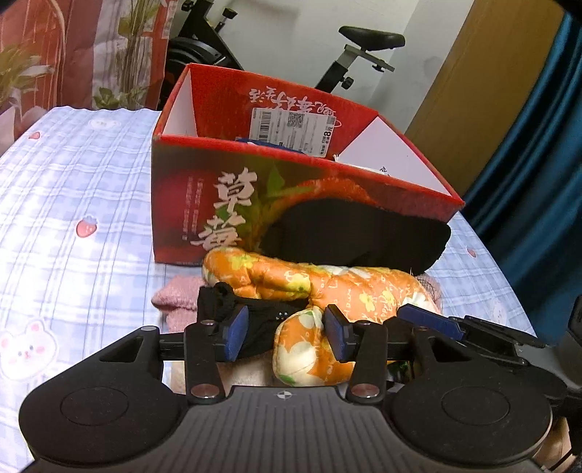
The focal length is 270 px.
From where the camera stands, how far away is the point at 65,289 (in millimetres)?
180

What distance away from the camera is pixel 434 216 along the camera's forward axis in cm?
25.6

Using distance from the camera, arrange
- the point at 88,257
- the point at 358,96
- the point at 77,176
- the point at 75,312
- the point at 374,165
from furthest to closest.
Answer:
the point at 358,96 → the point at 374,165 → the point at 77,176 → the point at 88,257 → the point at 75,312

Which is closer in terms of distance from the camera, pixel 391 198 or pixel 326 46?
pixel 391 198

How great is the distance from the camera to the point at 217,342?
88 mm

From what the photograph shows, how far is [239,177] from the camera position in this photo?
7.06 inches

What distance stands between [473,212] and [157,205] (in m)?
1.010

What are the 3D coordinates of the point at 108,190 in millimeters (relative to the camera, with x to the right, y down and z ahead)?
(-210, -66, 268)

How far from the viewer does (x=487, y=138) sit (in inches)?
25.41

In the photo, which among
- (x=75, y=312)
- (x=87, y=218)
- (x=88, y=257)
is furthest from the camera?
(x=87, y=218)

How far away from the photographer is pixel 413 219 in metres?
0.247

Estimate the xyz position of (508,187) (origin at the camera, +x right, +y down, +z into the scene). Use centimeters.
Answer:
(76.1, -20.2, 67.3)

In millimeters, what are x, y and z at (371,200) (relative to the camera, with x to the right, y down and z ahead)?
(74, -39, 221)

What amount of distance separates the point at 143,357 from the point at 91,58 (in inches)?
28.55

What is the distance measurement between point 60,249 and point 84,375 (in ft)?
0.731

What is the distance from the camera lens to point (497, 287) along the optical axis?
15.64 inches

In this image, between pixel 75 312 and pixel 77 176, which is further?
pixel 77 176

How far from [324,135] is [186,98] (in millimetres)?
228

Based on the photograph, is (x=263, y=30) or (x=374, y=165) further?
(x=263, y=30)

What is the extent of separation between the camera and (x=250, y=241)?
232mm

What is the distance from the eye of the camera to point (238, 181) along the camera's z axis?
0.182m

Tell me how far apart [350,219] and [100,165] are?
1.063ft

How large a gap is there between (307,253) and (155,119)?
0.395m
